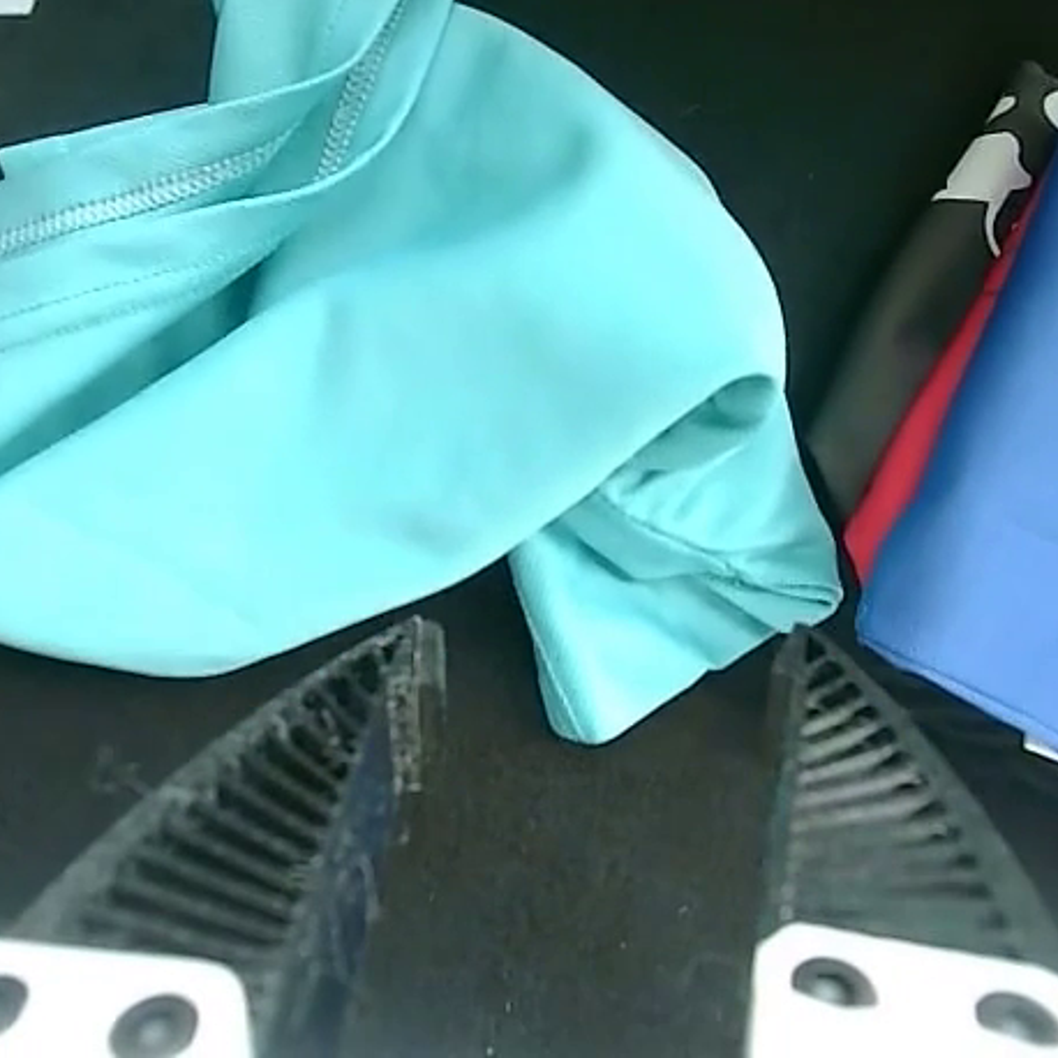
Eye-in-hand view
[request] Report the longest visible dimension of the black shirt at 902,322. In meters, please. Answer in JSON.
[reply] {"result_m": 0.129}
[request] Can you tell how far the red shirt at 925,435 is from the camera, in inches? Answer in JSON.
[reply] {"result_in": 10.5}
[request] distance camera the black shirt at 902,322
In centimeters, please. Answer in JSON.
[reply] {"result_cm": 28.3}
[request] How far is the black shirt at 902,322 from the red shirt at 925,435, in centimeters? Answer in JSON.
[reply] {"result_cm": 3.6}
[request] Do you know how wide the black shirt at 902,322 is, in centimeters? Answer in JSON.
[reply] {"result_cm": 2.3}
